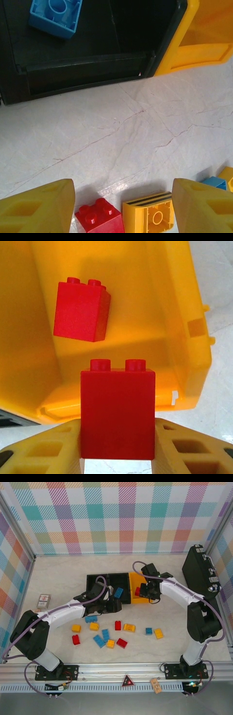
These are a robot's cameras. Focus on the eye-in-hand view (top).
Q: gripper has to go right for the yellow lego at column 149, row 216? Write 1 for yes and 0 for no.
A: 1
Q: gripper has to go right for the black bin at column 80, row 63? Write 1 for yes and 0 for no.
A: 0
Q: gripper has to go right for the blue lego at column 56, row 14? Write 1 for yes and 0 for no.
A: 0
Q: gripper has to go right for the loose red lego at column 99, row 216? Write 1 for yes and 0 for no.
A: 0
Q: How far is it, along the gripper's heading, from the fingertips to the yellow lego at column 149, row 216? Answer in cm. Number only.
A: 5.8
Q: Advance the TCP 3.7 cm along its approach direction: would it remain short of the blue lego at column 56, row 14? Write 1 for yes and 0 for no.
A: 1
